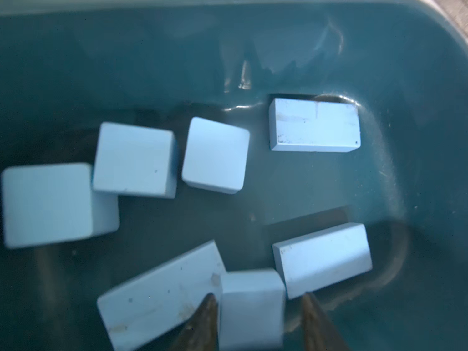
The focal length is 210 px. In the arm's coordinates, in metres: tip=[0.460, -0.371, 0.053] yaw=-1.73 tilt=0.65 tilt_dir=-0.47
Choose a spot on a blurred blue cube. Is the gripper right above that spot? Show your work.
Blurred blue cube: at (251, 309)
Where the gripper would land: (259, 302)
Gap right in the image ≈ -0.004 m
Gap up in the image ≈ -0.003 m
Image right, in the arm's axes = (cos(yaw), sin(yaw)) = (cos(-1.73), sin(-1.73)) = (-0.159, -0.987)
Image up, in the arm's axes = (-sin(yaw), cos(yaw)) = (0.987, -0.159)
Move = gap right × image right + gap up × image up = -0.004 × (-0.159, -0.987) + (-0.003) × (0.987, -0.159) = (-0.002, 0.004) m
Goal = tip + move = (0.460, -0.371) + (-0.002, 0.004) = (0.458, -0.367) m
Length of the move = √((-0.002)² + 0.004²) = 0.004 m
Lined up (within 0.02 m)? 0.004 < 0.02, so yes
